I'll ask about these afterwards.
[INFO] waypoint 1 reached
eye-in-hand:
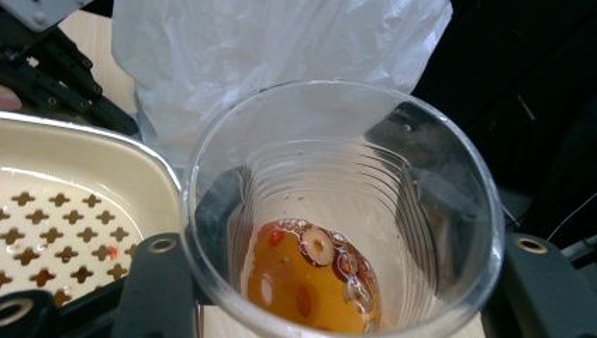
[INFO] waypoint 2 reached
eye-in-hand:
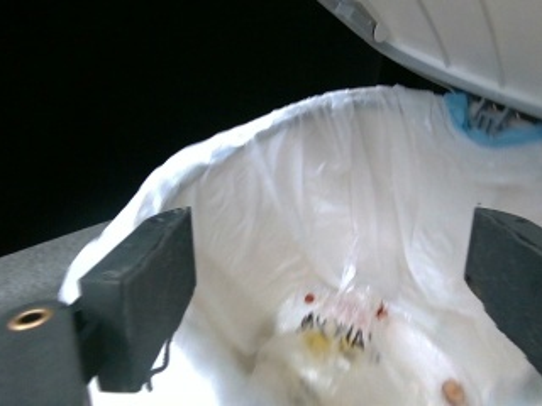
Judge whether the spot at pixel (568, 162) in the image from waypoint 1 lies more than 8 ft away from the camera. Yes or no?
No.
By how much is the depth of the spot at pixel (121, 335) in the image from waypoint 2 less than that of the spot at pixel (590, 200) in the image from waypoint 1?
4.6 ft.
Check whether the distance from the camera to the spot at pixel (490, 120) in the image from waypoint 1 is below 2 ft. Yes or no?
No.
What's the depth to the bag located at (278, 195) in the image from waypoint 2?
0.8 ft.
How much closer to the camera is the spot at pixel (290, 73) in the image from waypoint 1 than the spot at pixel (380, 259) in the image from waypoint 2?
0.4 ft.
